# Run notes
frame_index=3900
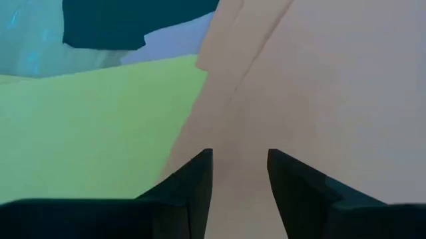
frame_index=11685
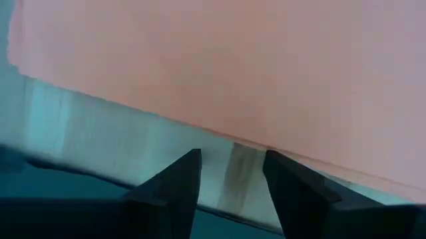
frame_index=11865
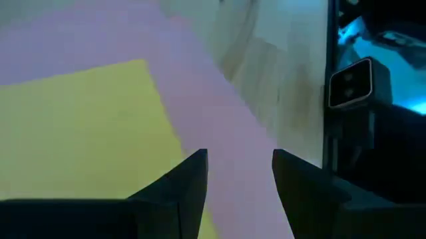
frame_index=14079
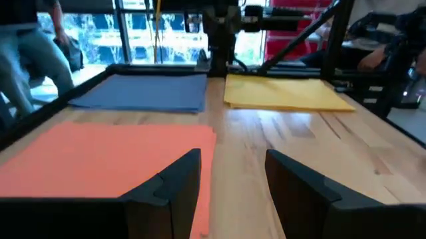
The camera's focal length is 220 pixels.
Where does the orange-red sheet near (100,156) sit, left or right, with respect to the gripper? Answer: left
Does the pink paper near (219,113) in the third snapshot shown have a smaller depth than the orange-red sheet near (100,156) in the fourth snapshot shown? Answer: yes
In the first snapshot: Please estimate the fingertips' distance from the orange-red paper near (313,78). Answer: 71 millimetres
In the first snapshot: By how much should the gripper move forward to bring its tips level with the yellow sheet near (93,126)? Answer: 24 millimetres
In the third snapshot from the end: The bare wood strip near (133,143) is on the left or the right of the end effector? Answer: left
